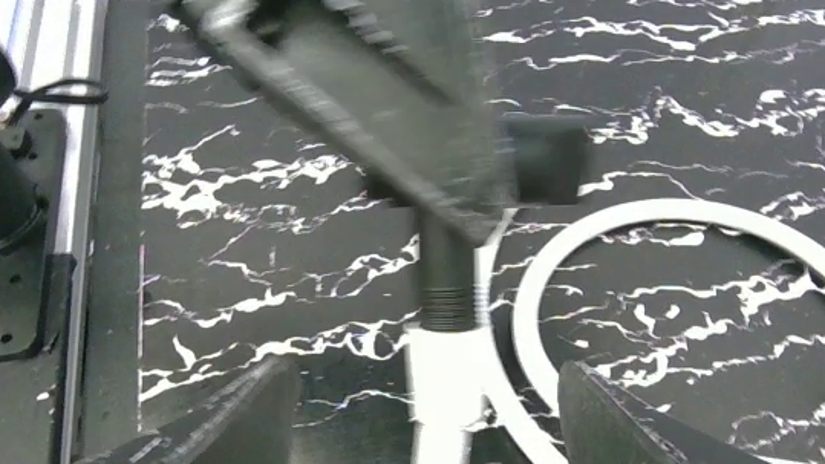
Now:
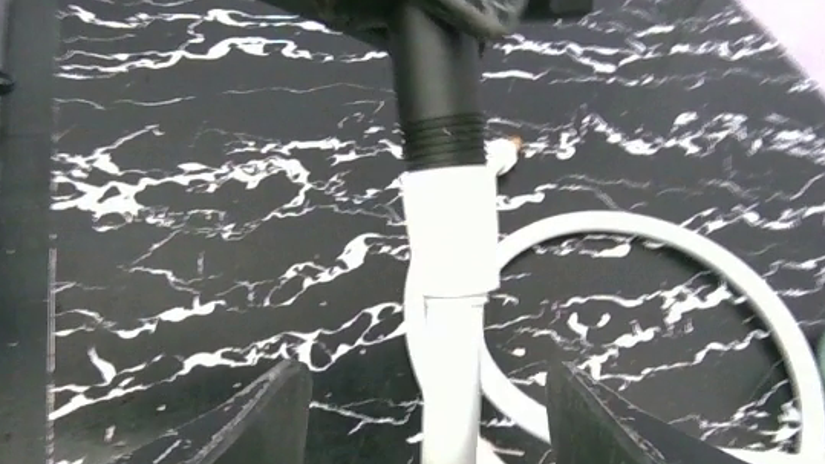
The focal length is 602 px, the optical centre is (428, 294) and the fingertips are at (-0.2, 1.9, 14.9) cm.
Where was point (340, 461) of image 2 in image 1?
[400, 447]
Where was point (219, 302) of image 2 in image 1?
[289, 293]
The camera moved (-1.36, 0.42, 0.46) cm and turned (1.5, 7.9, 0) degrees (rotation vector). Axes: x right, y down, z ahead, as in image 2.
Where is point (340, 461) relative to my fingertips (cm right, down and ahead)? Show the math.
Same point in image 1: (400, 447)
Lens distortion: small
Without the rotation = (400, 447) rotated by (-1.5, -7.9, 0) degrees = (315, 467)
Disparity in x = 315 - 340 = -25 px
Pixels from centre = 315 - 428 = -113 px
Depth = (focal length * move right - pixels from centre * move ahead) / disparity = (602 * (-1.36) - (-113) * 0.46) / (-25) = (-818.72 - (-51.98)) / (-25) = -766.74 / (-25) = 30.7 cm
Right of the camera = (x - centre x) * depth / focal length = (340 - 428) * 30.7 / 602 = -4.5 cm
Down from the camera = (y - centre y) * depth / focal length = (461 - 294) * 30.7 / 602 = 8.5 cm
From the fingertips = (right, down, depth) - fingertips = (-4.5, 8.5, 30.7) - (-0.2, 1.9, 14.9) = (-4.3, 6.6, 15.8) cm
Would closing now pinch that exact spot? no
